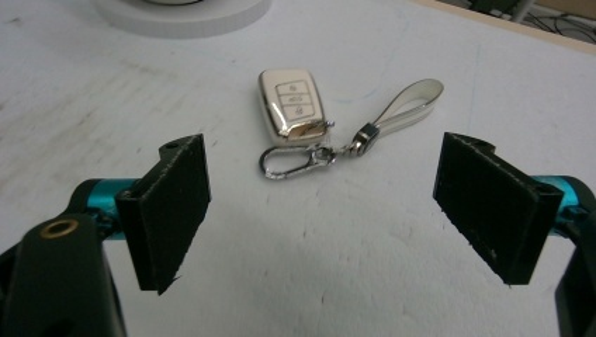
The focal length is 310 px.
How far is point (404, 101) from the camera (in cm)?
20.5
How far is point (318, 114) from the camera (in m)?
0.19
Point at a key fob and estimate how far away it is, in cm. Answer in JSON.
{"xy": [297, 122], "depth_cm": 18.5}
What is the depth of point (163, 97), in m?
0.21
